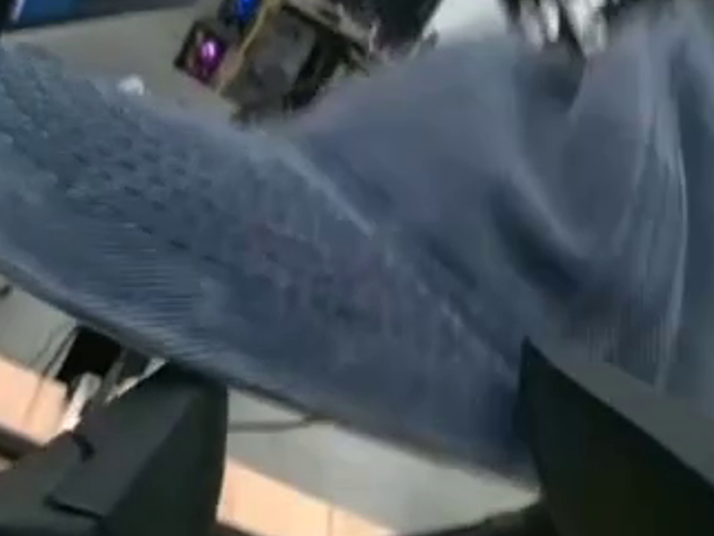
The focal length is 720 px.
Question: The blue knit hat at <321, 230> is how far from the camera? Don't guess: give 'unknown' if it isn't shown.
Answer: 11.1 cm

